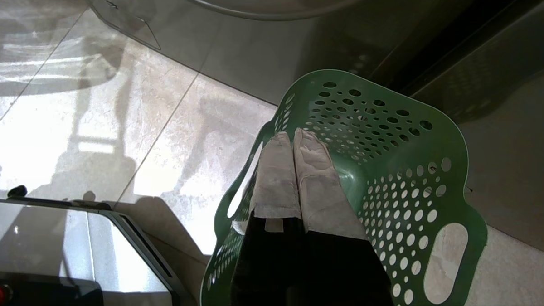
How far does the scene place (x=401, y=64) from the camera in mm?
420

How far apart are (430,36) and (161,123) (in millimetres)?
568

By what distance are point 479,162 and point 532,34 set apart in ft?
0.865

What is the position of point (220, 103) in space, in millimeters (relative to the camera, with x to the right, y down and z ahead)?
(-125, -120, 710)

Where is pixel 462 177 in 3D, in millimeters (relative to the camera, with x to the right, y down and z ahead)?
(263, 34, 405)

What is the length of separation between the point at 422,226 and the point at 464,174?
0.331 ft

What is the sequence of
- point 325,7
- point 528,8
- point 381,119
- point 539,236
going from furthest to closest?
point 539,236 → point 381,119 → point 325,7 → point 528,8

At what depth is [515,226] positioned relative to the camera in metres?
0.634

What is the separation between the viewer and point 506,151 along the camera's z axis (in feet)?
1.402

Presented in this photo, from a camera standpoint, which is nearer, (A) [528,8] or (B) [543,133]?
(A) [528,8]

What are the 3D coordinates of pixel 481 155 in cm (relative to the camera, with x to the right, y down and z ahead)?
(33.6, 0.4, 47.0)

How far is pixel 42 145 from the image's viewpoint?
65.7 centimetres

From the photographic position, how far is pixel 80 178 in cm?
65.0

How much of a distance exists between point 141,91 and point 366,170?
1.833 ft

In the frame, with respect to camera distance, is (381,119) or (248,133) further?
(248,133)

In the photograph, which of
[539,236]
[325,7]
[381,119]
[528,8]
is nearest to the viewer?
[528,8]

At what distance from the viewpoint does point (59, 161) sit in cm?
65.3

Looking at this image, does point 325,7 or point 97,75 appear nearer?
point 325,7

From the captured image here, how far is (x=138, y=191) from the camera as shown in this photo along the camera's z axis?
655mm

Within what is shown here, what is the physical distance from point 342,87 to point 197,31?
28.3cm

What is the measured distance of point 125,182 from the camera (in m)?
0.657

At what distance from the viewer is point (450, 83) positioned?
39.1 cm

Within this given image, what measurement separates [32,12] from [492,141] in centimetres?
102.0
